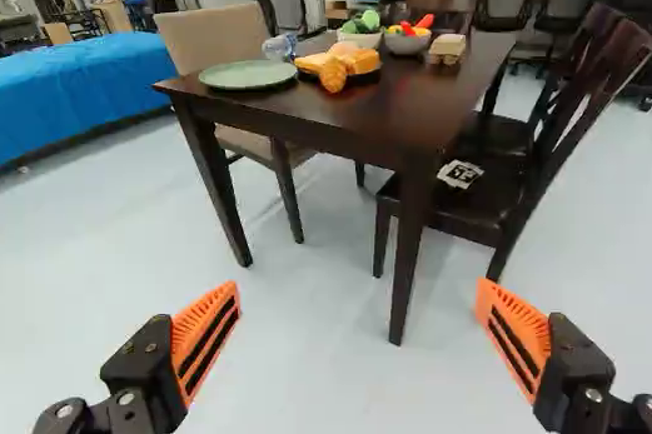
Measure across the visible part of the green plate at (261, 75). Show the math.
Real size ≈ 25.6 cm
Edges: (199, 75), (295, 75)
Apparent size = 295 - 199 = 96 px
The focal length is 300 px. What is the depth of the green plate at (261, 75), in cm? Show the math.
Distance = focal length * real size / apparent size = 300 * 25.6 / 96 = 80.0 cm
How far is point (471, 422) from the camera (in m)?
0.82
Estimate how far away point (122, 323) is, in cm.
103.9
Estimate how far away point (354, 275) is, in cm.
119.7
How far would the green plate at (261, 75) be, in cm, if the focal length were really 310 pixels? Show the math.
Distance = focal length * real size / apparent size = 310 * 25.6 / 96 = 82.7 cm
